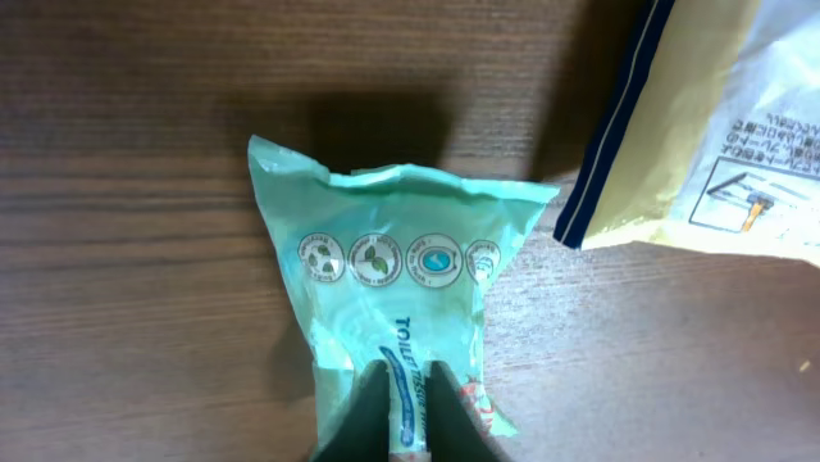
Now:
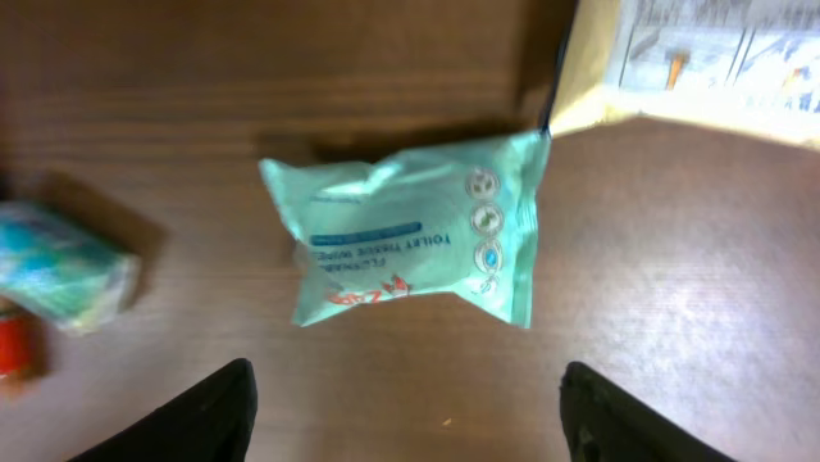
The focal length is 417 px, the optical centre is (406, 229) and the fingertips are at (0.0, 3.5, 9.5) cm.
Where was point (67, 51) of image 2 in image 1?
out of view
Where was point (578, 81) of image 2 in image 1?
[636, 204]
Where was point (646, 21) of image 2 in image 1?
[733, 156]
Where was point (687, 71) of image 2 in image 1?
[766, 216]
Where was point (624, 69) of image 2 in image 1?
[698, 205]
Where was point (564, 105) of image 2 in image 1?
[609, 224]
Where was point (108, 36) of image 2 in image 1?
out of view
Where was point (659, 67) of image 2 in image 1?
[737, 208]
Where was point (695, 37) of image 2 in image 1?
[783, 184]
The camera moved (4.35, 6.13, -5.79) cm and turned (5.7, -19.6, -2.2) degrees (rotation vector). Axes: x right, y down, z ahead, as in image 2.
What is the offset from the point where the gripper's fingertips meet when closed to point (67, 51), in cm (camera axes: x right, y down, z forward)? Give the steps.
Same point in image 1: out of view, so can't triangulate
Estimated depth ~ 21.1 cm
Right of the camera ~ -17.4 cm
Down from the camera ~ -9.1 cm
Offset = (right, down, depth) - fingertips = (-17.4, -9.1, 21.1) - (0.0, 3.5, 9.5) = (-17.4, -12.6, 11.6) cm
Would the fingertips close on that exact spot? no
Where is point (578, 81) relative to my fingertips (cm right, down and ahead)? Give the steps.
Same point in image 1: (636, 204)
Lens distortion: small
Without the rotation = (636, 204) rotated by (-5.7, 19.6, 2.2) degrees = (877, 260)
Shift in x = 877 - 578 = 299 px
Pixels from centre = 877 - 406 = 471 px
Depth = (focal length * move right - pixels from centre * move ahead) / shift = (417 * 4.35 - 471 * (-5.79)) / 299 = (1813.95 - (-2727.09)) / 299 = 4541.04 / 299 = 15.2 cm
Right of the camera = (x - centre x) * depth / focal length = (578 - 406) * 15.2 / 417 = 6.3 cm
Down from the camera = (y - centre y) * depth / focal length = (81 - 229) * 15.2 / 417 = -5.4 cm
Offset = (right, down, depth) - fingertips = (6.3, -5.4, 15.2) - (0.0, 3.5, 9.5) = (6.3, -8.9, 5.7) cm
Would the fingertips close on that exact spot? no
